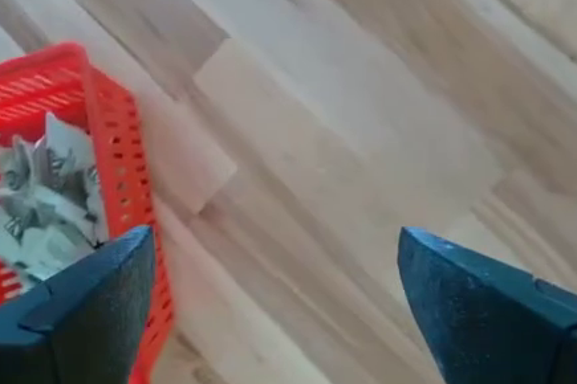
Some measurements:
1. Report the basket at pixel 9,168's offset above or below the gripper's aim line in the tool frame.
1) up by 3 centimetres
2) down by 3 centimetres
2)
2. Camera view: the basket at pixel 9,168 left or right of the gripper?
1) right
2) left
2)
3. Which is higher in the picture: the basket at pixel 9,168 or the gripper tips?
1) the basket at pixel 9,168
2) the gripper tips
1)
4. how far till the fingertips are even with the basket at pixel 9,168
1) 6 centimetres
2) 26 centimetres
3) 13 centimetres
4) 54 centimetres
3)
